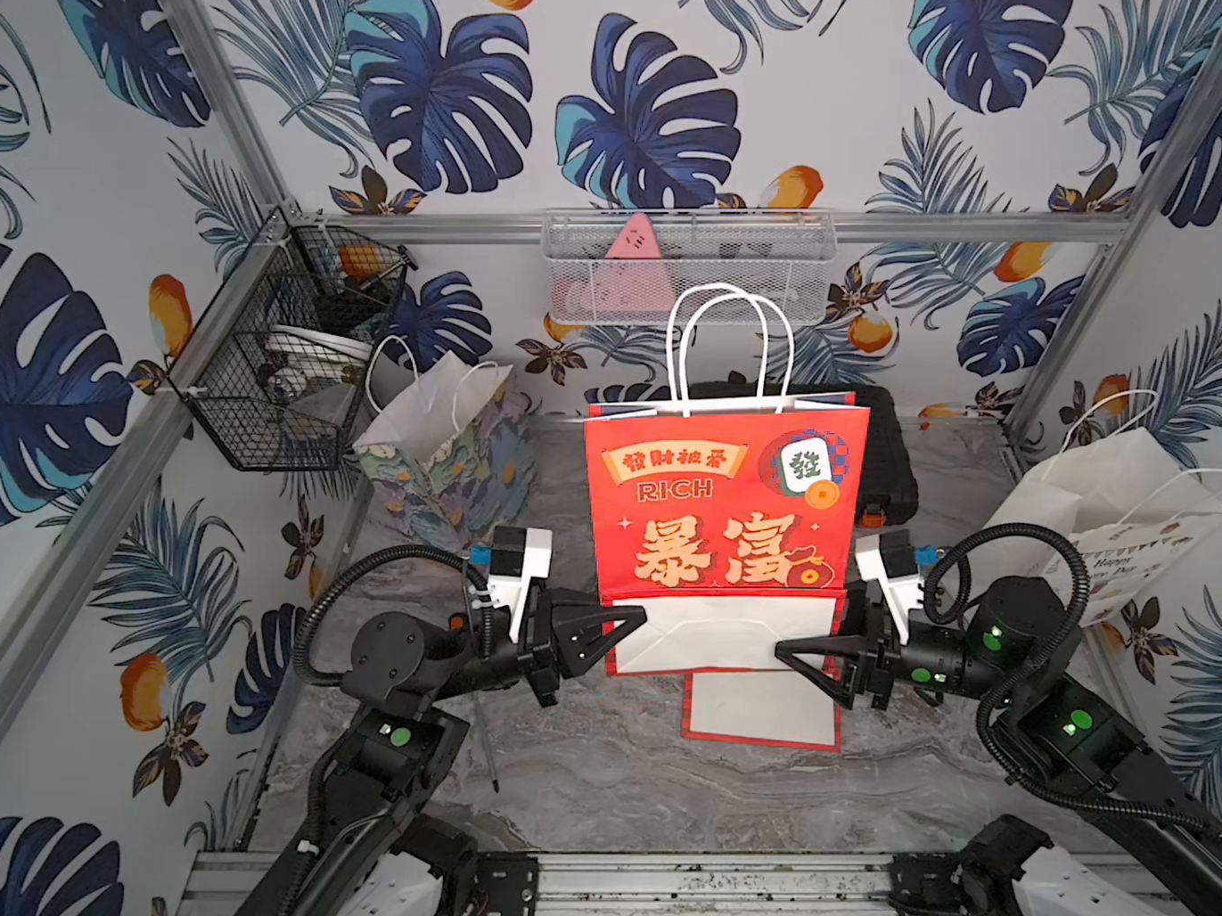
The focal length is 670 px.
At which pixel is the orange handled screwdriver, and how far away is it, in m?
(479, 707), 0.906 m
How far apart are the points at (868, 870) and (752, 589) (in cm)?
45.9
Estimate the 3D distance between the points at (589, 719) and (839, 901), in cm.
36.9
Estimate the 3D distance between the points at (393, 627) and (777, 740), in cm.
56.4
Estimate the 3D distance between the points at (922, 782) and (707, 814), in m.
0.28
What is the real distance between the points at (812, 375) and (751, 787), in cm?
71.0
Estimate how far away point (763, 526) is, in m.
0.54
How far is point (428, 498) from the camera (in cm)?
88.8
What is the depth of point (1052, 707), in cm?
53.7
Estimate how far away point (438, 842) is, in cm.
67.2
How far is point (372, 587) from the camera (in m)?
1.02
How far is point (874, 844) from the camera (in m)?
0.80
